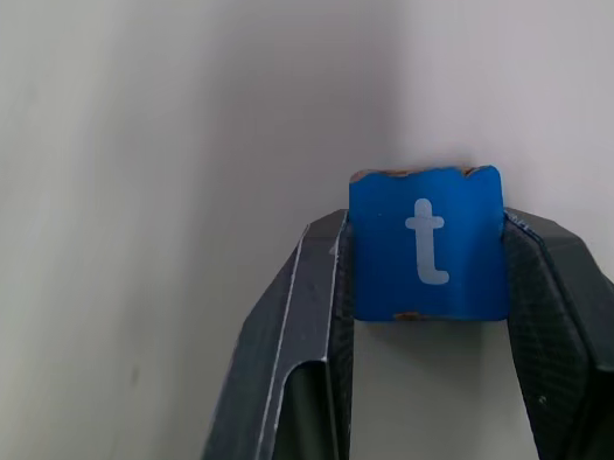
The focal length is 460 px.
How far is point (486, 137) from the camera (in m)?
0.11
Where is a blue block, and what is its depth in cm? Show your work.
Position in the image: (427, 225)
Edges: (424, 170), (431, 318)
Apparent size = sqrt((431 - 424)**2 + (318 - 170)**2) = 148 px
True size ~ 3.0 cm
Distance = focal length * true size / apparent size = 460 * 3.0 / 148 = 9.3 cm
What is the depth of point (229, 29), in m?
0.12
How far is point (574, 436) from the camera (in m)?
0.06
